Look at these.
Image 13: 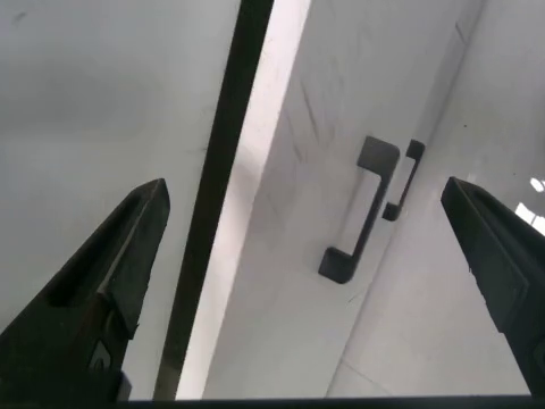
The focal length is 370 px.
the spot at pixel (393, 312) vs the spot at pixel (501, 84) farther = the spot at pixel (393, 312)
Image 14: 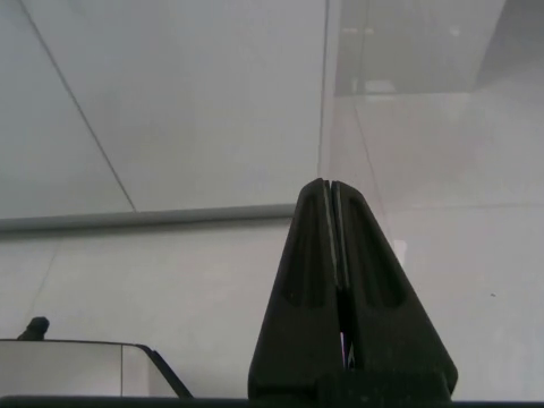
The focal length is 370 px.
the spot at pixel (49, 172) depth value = 701 millimetres
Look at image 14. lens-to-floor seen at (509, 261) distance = 770 millimetres
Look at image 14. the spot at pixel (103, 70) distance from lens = 541 millimetres
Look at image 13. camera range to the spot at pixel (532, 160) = 540 millimetres
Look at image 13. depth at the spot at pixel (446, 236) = 612 millimetres
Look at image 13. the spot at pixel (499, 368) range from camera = 578 millimetres
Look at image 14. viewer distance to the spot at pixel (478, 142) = 1006 millimetres
